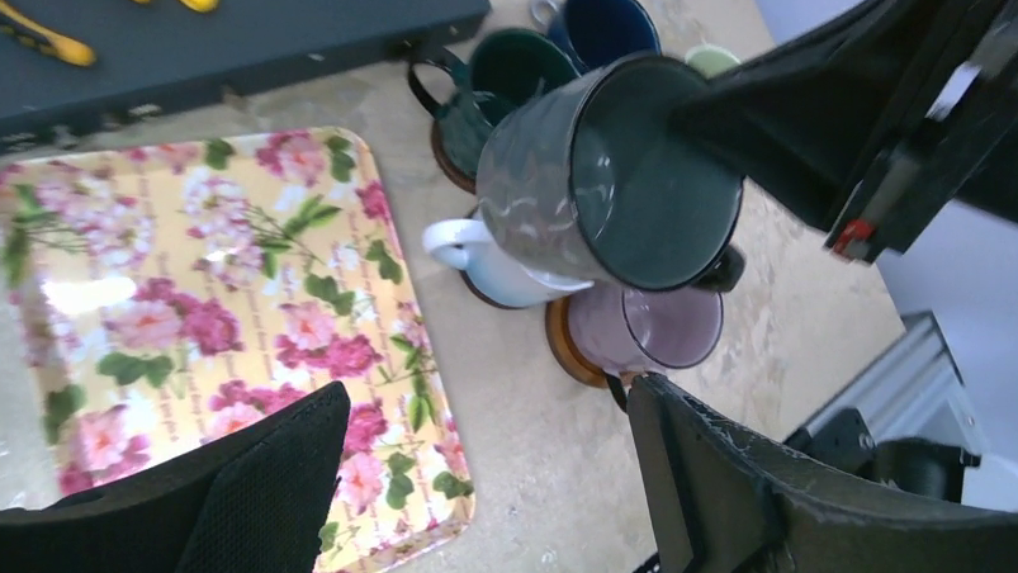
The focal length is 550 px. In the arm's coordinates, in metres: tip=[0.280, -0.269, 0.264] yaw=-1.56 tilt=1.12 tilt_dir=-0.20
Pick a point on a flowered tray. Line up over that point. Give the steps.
Flowered tray: pixel (203, 255)
Where the gripper would land: (362, 412)
Error right in the picture: about -0.108 m
Error up in the picture: about 0.095 m
Picture right, in the arm's axes = (cos(yaw), sin(yaw)) = (cos(-1.56), sin(-1.56)) = (0.011, -1.000)
Picture up, in the arm's axes = (-sin(yaw), cos(yaw)) = (1.000, 0.011)
Move = error right * picture right + error up * picture up = -0.108 * (0.011, -1.000) + 0.095 * (1.000, 0.011) = (0.094, 0.109) m
Goal = tip + move = (0.280, -0.269) + (0.094, 0.109) = (0.374, -0.160) m
Length of the move = sqrt(0.094^2 + 0.109^2) = 0.144 m
Lined up before the move (within 0.02 m)? 0.144 >= 0.02, so no
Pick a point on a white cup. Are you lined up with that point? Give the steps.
White cup: pixel (457, 240)
Where the gripper would land: (362, 412)
Error right in the picture: about 0.035 m
Error up in the picture: about 0.101 m
Picture right, in the arm's axes = (cos(yaw), sin(yaw)) = (cos(-1.56), sin(-1.56)) = (0.011, -1.000)
Picture up, in the arm's axes = (-sin(yaw), cos(yaw)) = (1.000, 0.011)
Move = error right * picture right + error up * picture up = 0.035 * (0.011, -1.000) + 0.101 * (1.000, 0.011) = (0.101, -0.034) m
Goal = tip + move = (0.280, -0.269) + (0.101, -0.034) = (0.381, -0.303) m
Length of the move = sqrt(0.101^2 + (-0.034)^2) = 0.107 m
Lined up (within 0.02 m)? 0.107 >= 0.02, so no
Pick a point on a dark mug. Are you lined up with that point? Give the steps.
Dark mug: pixel (520, 67)
Where the gripper would land: (362, 412)
Error right in the picture: about 0.083 m
Error up in the picture: about 0.247 m
Picture right, in the arm's axes = (cos(yaw), sin(yaw)) = (cos(-1.56), sin(-1.56)) = (0.011, -1.000)
Picture up, in the arm's axes = (-sin(yaw), cos(yaw)) = (1.000, 0.011)
Move = error right * picture right + error up * picture up = 0.083 * (0.011, -1.000) + 0.247 * (1.000, 0.011) = (0.248, -0.080) m
Goal = tip + move = (0.280, -0.269) + (0.248, -0.080) = (0.528, -0.349) m
Length of the move = sqrt(0.248^2 + (-0.080)^2) = 0.261 m
Lined up (within 0.02 m)? 0.261 >= 0.02, so no
